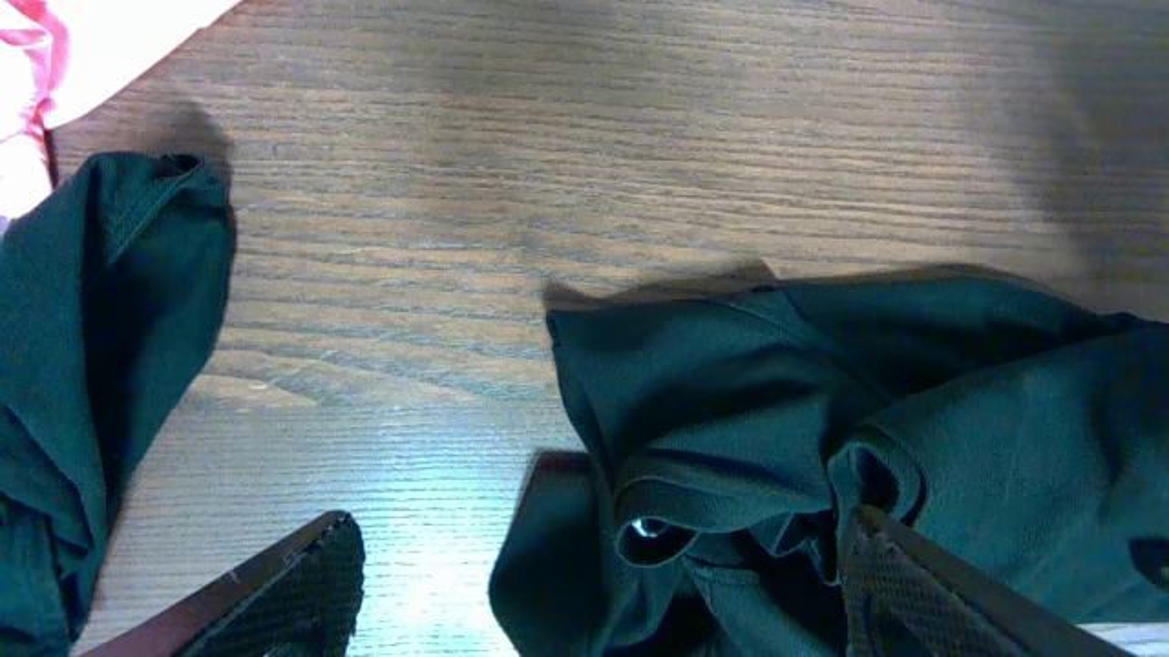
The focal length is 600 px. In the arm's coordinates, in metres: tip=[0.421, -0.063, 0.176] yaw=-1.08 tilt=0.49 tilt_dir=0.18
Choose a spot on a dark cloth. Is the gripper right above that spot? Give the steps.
Dark cloth: at (947, 402)
Going straight down, the gripper lands at: (522, 404)
Error right in the image ≈ 0.175 m
Error up in the image ≈ 0.006 m
Image right, in the arm's axes = (cos(yaw), sin(yaw)) = (cos(-1.08), sin(-1.08)) = (0.471, -0.882)
Image up, in the arm's axes = (-sin(yaw), cos(yaw)) = (0.882, 0.471)
Move = error right × image right + error up × image up = 0.175 × (0.471, -0.882) + 0.006 × (0.882, 0.471) = (0.088, -0.152) m
Target = tip + move = (0.421, -0.063) + (0.088, -0.152) = (0.509, -0.215) m
Length of the move = √(0.088² + (-0.152)²) = 0.176 m
Lined up (within 0.02 m)? 0.176 ≥ 0.02, so no
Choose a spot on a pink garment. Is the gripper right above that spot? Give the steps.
Pink garment: at (79, 44)
Going straight down, the gripper lands at: (522, 404)
Error right in the image ≈ -0.182 m
Error up in the image ≈ 0.148 m
Image right, in the arm's axes = (cos(yaw), sin(yaw)) = (cos(-1.08), sin(-1.08)) = (0.471, -0.882)
Image up, in the arm's axes = (-sin(yaw), cos(yaw)) = (0.882, 0.471)
Move = error right × image right + error up × image up = -0.182 × (0.471, -0.882) + 0.148 × (0.882, 0.471) = (0.045, 0.230) m
Target = tip + move = (0.421, -0.063) + (0.045, 0.230) = (0.466, 0.167) m
Length of the move = √(0.045² + 0.230²) = 0.234 m
Lined up (within 0.02 m)? 0.234 ≥ 0.02, so no
